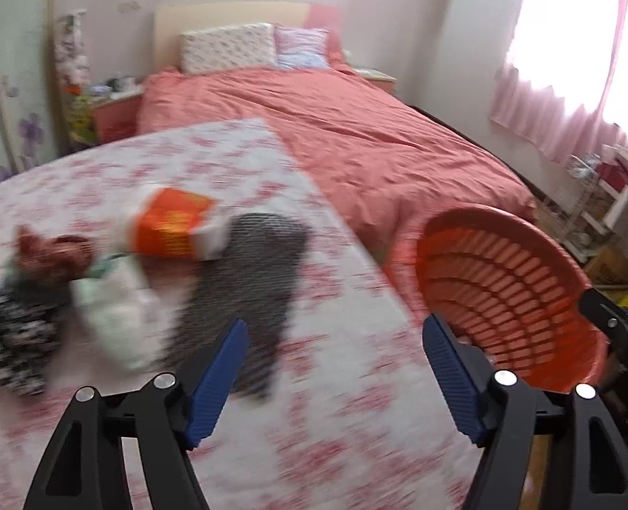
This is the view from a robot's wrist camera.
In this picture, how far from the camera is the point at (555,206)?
It's 175.3 cm away.
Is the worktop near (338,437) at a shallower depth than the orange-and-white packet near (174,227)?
Yep.
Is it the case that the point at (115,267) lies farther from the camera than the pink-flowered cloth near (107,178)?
Nope.
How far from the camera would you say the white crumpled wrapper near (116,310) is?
Depth: 16.3 cm.
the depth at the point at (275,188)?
Approximately 32.2 cm.
